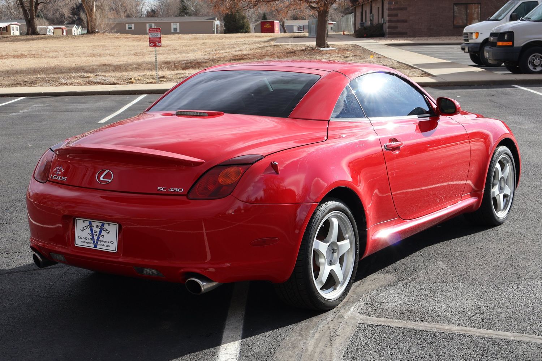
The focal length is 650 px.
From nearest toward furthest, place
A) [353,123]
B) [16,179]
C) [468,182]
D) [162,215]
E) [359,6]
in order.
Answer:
1. [162,215]
2. [353,123]
3. [468,182]
4. [16,179]
5. [359,6]

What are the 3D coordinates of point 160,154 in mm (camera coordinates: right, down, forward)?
(-583, -139, 3438)

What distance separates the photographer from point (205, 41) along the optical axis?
53469 mm

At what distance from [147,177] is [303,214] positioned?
0.86m

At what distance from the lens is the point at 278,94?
4.35 m

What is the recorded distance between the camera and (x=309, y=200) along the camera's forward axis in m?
3.57

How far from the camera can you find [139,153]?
3.46 metres

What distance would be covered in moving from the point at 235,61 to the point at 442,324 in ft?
92.6

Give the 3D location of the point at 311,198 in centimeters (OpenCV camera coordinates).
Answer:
(22, 10, 358)

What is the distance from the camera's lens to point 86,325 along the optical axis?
3.71 metres

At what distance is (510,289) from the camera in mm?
4258

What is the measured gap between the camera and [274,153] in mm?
3555

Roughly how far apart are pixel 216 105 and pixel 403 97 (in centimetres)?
148

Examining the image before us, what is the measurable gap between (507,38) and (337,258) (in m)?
17.5

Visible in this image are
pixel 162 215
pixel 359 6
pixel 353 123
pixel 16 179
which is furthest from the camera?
pixel 359 6

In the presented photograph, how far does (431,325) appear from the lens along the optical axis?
3.69 m

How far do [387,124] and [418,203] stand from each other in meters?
0.63

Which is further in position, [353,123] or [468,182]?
[468,182]

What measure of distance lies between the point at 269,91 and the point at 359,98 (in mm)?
629

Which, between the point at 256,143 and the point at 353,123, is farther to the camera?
the point at 353,123

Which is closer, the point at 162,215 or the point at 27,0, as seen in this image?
the point at 162,215

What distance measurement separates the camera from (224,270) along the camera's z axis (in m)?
3.40

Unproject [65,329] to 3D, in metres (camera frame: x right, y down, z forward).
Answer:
(-1.15, 0.84, 3.65)
